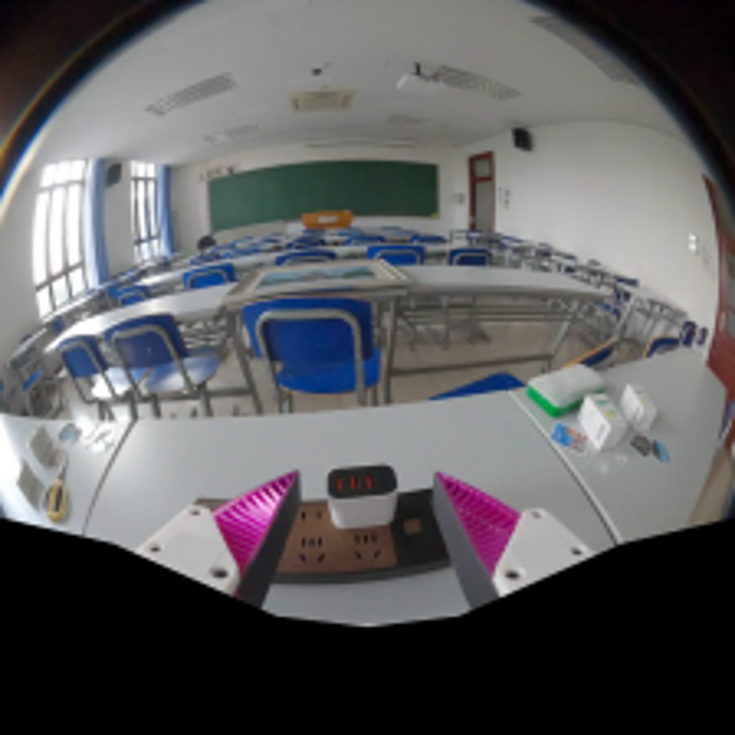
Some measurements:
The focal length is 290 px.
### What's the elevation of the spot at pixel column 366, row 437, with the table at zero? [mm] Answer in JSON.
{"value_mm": 0}

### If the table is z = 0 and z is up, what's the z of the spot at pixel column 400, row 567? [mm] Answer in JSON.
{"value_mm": 29}

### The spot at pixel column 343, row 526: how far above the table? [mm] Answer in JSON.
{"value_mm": 37}

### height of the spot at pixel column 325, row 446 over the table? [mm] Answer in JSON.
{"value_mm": 0}

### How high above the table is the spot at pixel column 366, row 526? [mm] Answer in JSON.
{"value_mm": 34}

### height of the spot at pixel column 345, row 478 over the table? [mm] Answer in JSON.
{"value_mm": 85}

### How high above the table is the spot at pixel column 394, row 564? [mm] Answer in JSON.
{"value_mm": 30}

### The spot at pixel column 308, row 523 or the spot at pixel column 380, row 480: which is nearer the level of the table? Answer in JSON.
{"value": "spot at pixel column 308, row 523"}

